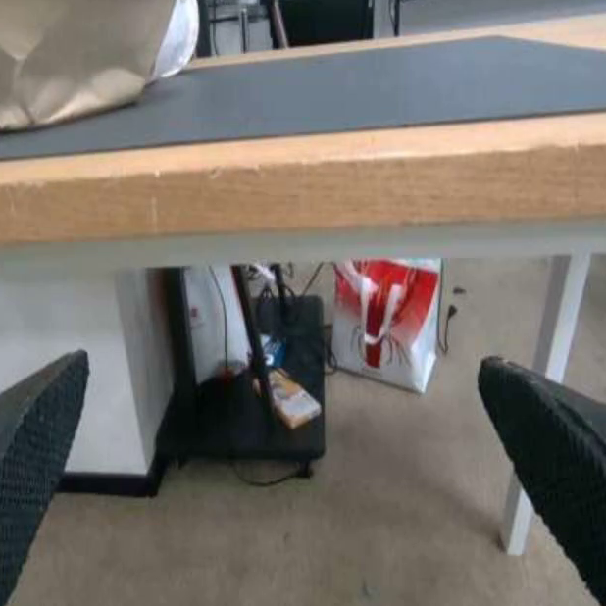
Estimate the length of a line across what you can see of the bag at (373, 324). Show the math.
Real size ≈ 28.5 cm
Opposite edges: (334, 323), (437, 326)
Size in pixels = √((437 - 334)² + (326 - 323)²) = 103 px
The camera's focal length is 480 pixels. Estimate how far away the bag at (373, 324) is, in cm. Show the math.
Depth = focal length × real size / size in pixels = 480 × 28.5 / 103 = 132.8 cm
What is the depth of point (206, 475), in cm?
118.3
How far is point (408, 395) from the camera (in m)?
1.350
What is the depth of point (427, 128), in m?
0.186
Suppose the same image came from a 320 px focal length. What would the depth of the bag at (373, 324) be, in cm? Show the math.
Depth = focal length × real size / size in pixels = 320 × 28.5 / 103 = 88.5 cm
